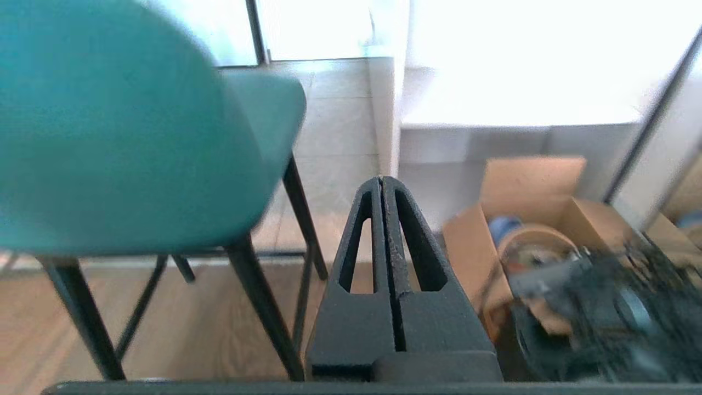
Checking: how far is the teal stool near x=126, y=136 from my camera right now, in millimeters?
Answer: I'd estimate 268 millimeters.
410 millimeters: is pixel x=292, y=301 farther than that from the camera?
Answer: yes
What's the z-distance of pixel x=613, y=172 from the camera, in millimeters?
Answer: Roughly 877 millimeters from the viewpoint.
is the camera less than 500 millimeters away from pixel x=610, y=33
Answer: no
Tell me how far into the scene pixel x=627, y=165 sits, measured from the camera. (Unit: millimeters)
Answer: I'd say 847 millimeters.
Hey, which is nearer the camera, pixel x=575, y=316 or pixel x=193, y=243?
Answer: Pixel x=193, y=243 is in front.
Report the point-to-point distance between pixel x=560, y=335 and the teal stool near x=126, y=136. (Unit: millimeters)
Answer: Looks like 644 millimeters.
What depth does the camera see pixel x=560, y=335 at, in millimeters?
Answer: Roughly 569 millimeters from the viewpoint.
